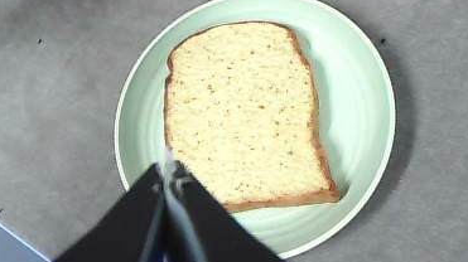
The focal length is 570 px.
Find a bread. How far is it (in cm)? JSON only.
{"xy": [240, 103], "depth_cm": 41.0}
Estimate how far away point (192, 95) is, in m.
0.428
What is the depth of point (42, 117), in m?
0.500
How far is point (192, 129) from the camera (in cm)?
41.4
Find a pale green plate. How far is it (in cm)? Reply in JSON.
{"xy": [352, 81], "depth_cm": 40.2}
